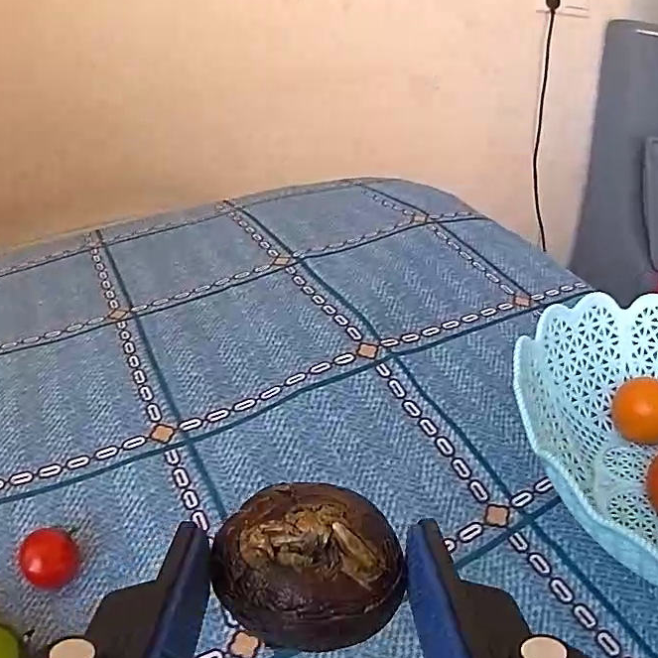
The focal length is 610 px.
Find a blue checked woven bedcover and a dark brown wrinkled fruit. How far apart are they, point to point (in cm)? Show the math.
Blue checked woven bedcover: at (117, 382), depth ≈ 34.4 cm
Dark brown wrinkled fruit: at (305, 566), depth ≈ 11.2 cm
Offset across the image ≈ 11.5 cm
Depth offset = 34.4 − 11.2 = 23.2 cm
Straight-line distance = √(offset across the image² + depth offset²) = √(11.5² + 23.2²) = 25.9 cm
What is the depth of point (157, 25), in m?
0.919
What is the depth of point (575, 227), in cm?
154.0
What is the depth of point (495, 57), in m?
1.173
